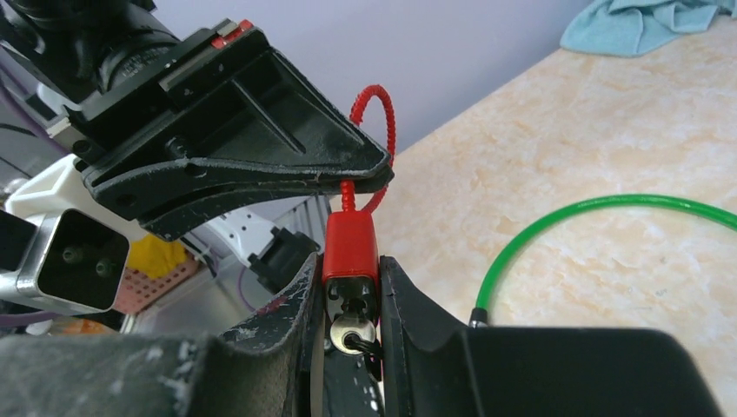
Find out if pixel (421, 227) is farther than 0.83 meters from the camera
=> No
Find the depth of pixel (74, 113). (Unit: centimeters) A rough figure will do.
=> ~15 centimeters
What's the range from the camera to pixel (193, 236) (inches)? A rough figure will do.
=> ~33 inches
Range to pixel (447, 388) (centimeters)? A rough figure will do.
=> ~5 centimeters
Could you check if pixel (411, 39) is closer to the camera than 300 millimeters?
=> No
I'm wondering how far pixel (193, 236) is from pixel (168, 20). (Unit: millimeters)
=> ~436 millimeters
